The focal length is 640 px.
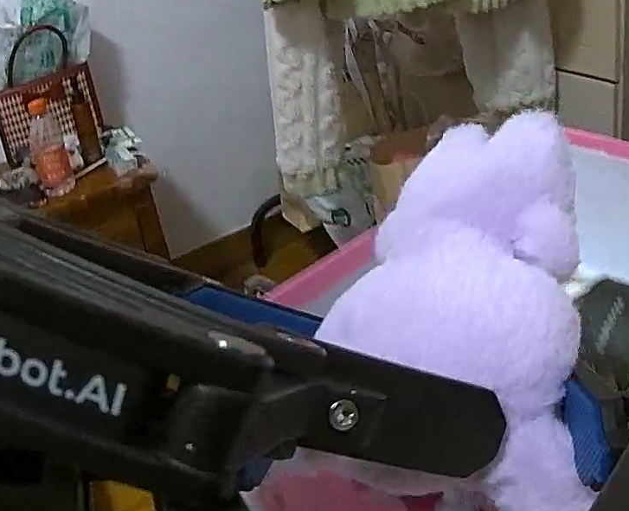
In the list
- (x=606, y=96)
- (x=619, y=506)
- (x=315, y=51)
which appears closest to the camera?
(x=619, y=506)

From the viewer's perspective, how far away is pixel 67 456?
0.223ft

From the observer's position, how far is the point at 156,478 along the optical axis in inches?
2.75

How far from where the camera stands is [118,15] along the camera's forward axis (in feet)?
4.484

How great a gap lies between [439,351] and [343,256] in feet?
0.642

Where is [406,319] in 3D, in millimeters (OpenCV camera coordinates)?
(20, 14, 138)

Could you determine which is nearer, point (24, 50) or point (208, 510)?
point (208, 510)

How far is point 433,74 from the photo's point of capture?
1.433 metres

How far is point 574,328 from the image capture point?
13.3 cm

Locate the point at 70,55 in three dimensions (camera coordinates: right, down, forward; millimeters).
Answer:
(-526, -407, 1252)

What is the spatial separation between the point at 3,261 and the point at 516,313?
0.100 m

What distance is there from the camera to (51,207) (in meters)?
1.087

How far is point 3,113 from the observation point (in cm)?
122.6

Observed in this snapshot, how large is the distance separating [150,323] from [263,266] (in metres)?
1.734

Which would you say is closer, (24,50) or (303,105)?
(303,105)

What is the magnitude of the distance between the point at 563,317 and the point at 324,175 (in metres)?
0.973

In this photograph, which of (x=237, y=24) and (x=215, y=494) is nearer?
(x=215, y=494)

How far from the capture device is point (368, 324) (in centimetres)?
14.3

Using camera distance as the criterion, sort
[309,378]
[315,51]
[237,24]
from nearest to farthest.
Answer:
[309,378], [315,51], [237,24]

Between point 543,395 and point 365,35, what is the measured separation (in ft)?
4.973

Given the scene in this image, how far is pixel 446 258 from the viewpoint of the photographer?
14.2cm

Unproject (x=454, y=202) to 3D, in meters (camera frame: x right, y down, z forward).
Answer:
(0.033, -0.012, 0.148)

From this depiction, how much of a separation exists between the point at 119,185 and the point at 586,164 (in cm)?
90.5
